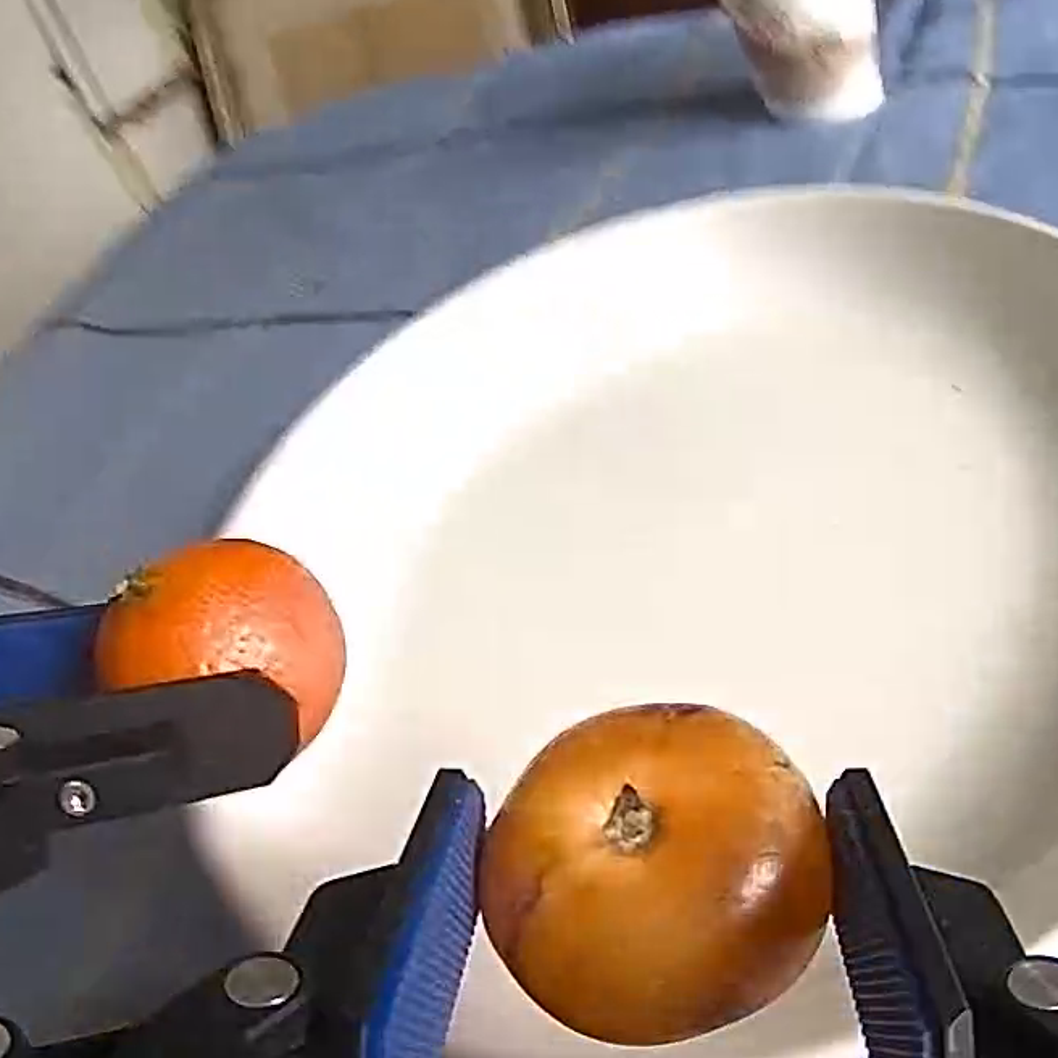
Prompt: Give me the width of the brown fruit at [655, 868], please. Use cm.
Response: 4.3

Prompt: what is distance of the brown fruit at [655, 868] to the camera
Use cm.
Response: 11.0

